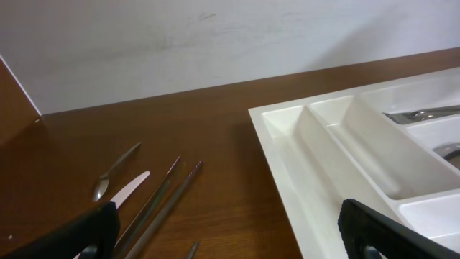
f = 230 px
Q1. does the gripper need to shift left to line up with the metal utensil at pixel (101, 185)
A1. Yes

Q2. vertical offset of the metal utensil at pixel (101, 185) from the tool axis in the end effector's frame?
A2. 16.2 centimetres down

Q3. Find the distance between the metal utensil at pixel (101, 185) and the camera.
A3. 35.7 centimetres

